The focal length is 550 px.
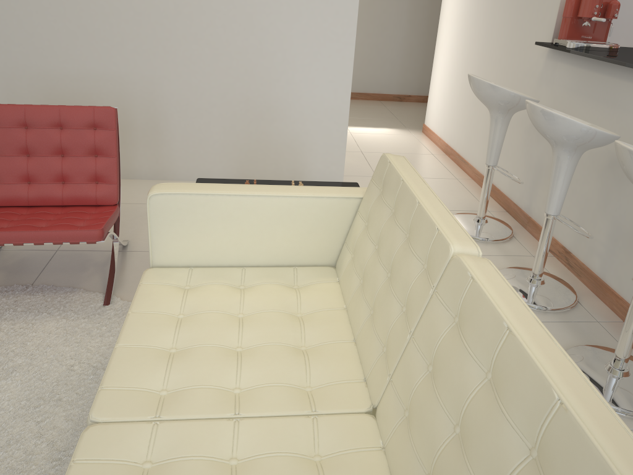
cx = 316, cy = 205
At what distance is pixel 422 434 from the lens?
1160mm

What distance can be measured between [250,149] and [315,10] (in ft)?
3.62

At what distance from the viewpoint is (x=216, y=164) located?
4161 mm

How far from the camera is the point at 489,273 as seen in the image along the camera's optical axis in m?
1.18

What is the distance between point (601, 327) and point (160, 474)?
227 cm

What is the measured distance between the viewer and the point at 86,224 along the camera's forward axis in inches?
99.4

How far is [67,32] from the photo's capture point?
370 cm

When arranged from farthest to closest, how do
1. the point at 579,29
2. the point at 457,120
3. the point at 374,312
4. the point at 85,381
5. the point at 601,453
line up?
the point at 457,120 > the point at 579,29 > the point at 85,381 > the point at 374,312 > the point at 601,453

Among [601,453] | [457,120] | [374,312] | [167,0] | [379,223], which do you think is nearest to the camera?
[601,453]

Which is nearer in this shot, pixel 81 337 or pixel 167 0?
pixel 81 337

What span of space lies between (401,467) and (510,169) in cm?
317

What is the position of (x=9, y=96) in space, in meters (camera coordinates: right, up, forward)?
(-2.14, 0.76, 3.82)

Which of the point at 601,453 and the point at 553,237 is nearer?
the point at 601,453

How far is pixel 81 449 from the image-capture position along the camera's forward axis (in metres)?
1.27

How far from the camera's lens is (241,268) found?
2091mm

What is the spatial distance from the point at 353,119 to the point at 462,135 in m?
1.78

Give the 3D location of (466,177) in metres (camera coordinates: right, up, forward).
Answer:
(1.29, 0.24, 4.72)

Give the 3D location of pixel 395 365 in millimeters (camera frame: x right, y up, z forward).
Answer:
(200, -404, 1377)

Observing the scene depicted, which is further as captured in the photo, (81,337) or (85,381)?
(81,337)

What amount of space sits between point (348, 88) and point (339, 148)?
0.46 m

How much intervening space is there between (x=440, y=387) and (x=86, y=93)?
11.5ft

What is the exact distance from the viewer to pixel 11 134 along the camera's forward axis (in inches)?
107

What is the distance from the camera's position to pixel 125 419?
4.46 ft
